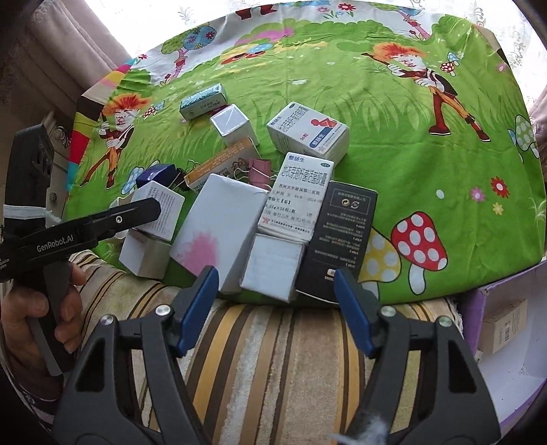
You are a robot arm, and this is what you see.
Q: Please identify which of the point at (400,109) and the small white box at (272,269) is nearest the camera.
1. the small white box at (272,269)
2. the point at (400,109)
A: 1. the small white box at (272,269)
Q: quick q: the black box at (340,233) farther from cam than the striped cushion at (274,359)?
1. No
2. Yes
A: 2. Yes
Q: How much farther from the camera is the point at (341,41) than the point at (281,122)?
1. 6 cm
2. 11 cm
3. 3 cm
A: 2. 11 cm
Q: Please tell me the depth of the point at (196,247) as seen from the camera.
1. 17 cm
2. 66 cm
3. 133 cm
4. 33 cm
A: 1. 17 cm
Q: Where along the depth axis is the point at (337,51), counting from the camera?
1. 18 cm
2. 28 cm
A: 2. 28 cm
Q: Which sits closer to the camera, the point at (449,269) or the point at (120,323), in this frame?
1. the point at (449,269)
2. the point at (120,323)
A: 2. the point at (120,323)
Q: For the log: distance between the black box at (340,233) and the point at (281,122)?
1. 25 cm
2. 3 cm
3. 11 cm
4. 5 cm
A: 3. 11 cm
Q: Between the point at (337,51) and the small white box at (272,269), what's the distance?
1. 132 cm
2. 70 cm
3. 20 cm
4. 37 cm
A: 4. 37 cm
